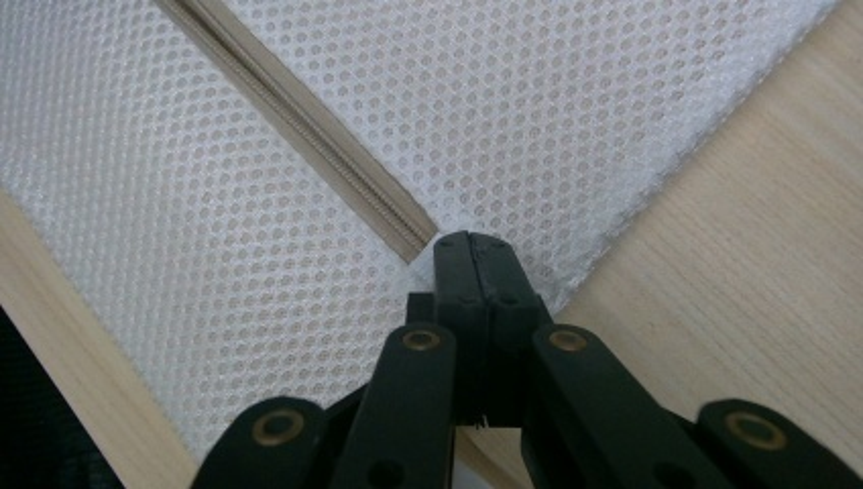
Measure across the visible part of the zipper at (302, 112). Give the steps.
Physical size: about 1.4 cm
Opposite edges: (281, 134), (317, 98)
Size in the image = sqrt((317 - 281)^2 + (134 - 98)^2) = 51 px
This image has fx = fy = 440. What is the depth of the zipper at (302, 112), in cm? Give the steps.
Distance from the camera = focal length * physical size / size in the image = 440 * 1.4 / 51 = 12.1 cm
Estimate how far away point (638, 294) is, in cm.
10.6
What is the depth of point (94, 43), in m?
0.134
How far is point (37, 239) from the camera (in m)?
0.130
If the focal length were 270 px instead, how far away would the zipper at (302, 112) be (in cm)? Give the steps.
Distance from the camera = focal length * physical size / size in the image = 270 * 1.4 / 51 = 7.4 cm
